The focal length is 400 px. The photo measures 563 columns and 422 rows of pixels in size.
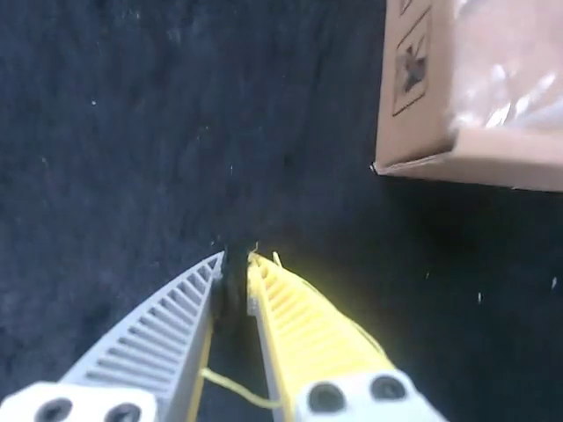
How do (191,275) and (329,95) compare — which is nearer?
(191,275)

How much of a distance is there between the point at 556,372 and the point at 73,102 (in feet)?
0.627

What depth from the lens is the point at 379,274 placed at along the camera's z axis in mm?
139

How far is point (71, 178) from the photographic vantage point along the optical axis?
133mm

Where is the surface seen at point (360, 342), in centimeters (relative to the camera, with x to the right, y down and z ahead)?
(2.0, 3.0, 8.8)

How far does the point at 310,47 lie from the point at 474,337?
11.3 cm

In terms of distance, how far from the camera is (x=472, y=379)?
133 millimetres

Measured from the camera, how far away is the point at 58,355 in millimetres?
130

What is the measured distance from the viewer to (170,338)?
9.5 centimetres

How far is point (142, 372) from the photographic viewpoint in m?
0.085

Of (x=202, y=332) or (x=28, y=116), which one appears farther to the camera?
(x=28, y=116)

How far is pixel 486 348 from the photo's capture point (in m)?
0.134

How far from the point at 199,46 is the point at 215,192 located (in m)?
0.050

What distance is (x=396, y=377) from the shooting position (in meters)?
0.077

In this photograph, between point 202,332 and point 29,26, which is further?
point 29,26

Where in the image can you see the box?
(457,98)

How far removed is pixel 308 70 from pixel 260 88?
18mm

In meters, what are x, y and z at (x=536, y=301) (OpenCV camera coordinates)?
(0.094, 0.034, 0.142)
